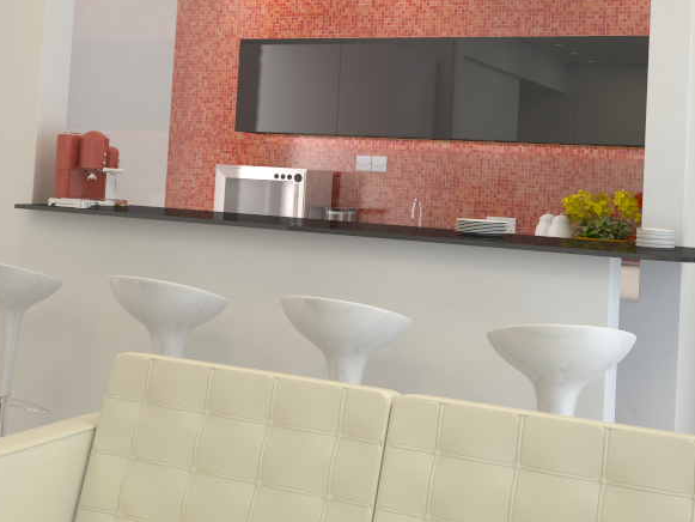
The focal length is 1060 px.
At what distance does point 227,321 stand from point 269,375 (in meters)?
1.73

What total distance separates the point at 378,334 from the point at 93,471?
1115mm

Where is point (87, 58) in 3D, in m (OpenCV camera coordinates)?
(-1.29, -1.01, 5.20)

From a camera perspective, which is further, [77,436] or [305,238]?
[305,238]

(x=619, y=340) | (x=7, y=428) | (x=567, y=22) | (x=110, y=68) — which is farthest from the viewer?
(x=567, y=22)

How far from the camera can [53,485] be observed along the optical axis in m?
2.64

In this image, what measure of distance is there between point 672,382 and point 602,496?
208cm

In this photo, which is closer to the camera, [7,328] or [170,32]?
[7,328]

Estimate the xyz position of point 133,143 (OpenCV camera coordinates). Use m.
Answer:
(-1.14, -0.62, 5.60)

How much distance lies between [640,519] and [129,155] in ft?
13.0

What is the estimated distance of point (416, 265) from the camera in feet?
12.9

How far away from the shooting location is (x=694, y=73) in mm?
4185

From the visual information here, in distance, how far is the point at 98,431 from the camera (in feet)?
9.01

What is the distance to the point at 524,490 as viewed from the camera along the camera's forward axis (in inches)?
90.1

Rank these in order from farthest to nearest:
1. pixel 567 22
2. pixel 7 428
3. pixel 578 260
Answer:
1. pixel 567 22
2. pixel 7 428
3. pixel 578 260

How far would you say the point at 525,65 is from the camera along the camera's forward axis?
6.52 m

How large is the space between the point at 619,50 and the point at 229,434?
446 cm

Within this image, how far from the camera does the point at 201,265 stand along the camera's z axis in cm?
434

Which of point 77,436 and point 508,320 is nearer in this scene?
point 77,436

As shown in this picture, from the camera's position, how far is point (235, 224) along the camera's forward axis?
4.13 metres

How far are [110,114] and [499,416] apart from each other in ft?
11.8

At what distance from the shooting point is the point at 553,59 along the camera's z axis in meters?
6.44

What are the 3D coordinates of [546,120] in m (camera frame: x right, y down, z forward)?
(1.23, -0.86, 6.48)
